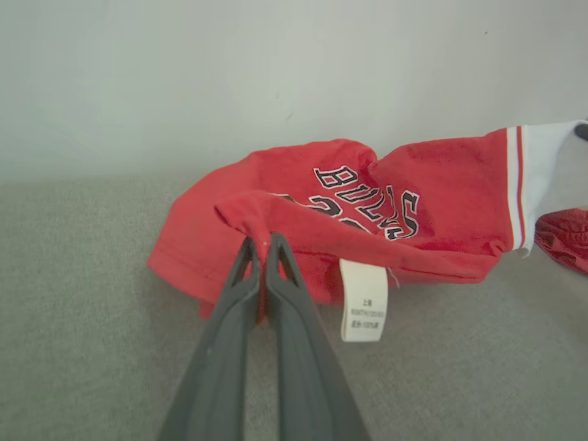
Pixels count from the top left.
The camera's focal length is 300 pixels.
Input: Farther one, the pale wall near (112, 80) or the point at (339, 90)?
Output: point at (339, 90)
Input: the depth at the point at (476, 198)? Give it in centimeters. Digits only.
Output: 25.7
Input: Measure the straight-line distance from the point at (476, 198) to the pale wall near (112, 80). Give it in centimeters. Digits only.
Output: 39.1
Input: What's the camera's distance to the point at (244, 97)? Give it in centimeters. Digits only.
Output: 42.2
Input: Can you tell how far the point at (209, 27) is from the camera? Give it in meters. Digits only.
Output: 0.335
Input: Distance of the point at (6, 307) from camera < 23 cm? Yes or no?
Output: yes
